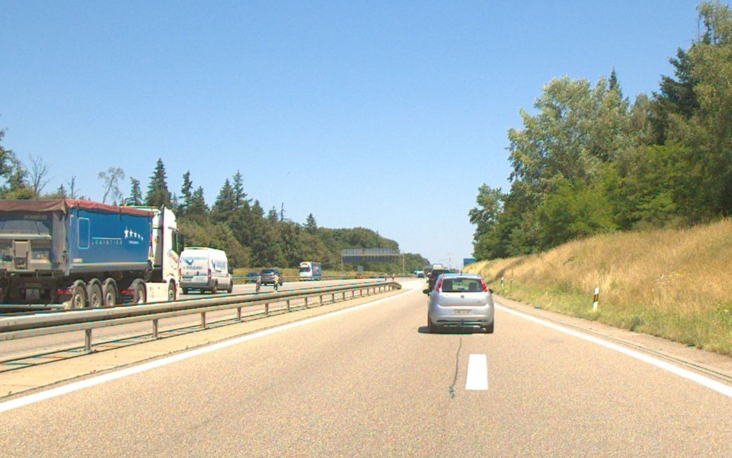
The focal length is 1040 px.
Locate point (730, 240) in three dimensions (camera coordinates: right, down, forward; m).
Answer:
(12.95, 0.38, 35.97)

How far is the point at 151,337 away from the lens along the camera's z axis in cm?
2402

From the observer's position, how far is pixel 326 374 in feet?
51.9

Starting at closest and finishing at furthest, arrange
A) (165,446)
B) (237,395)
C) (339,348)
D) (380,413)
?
(165,446) → (380,413) → (237,395) → (339,348)

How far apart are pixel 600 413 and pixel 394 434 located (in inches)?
107

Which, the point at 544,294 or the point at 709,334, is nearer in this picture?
the point at 709,334

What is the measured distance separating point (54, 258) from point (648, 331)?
16.1m

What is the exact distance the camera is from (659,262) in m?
40.1

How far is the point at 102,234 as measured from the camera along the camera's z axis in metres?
32.9

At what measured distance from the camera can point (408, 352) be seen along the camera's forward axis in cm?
2018

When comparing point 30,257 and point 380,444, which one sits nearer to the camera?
point 380,444

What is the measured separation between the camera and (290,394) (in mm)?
13204

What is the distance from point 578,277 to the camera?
48.8 m

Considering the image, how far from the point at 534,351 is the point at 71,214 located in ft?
51.1

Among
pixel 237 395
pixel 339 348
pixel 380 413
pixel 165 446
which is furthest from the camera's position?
pixel 339 348

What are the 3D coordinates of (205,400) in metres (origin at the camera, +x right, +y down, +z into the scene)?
(-1.91, 1.96, 12.54)

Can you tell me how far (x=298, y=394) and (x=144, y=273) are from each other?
27.2 meters

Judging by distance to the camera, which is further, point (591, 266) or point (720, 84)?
point (720, 84)

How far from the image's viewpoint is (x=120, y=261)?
34.5 metres

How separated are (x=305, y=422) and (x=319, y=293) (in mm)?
33226

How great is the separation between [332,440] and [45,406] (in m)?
4.01

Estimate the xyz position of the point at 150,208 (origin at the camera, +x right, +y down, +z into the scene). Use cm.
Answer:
(-785, -70, 3869)

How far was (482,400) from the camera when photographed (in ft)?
41.2
